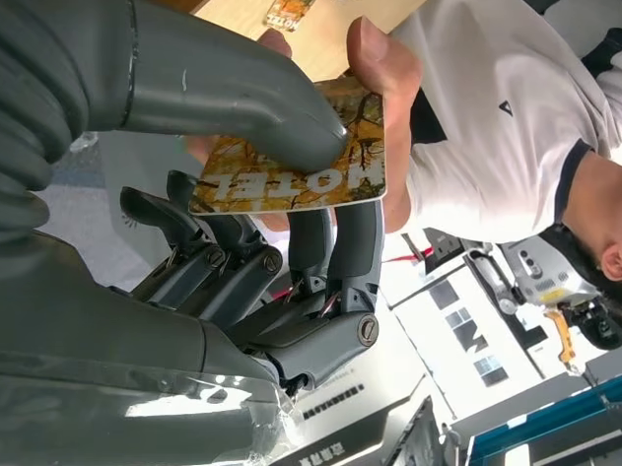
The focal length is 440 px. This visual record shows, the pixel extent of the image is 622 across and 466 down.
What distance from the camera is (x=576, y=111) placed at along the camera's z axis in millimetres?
592

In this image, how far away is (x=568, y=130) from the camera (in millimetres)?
594

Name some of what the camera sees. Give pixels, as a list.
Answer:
- card [267,186]

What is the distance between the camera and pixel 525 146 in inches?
23.45

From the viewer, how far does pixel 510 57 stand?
0.576 metres

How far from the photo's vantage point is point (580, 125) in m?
0.596
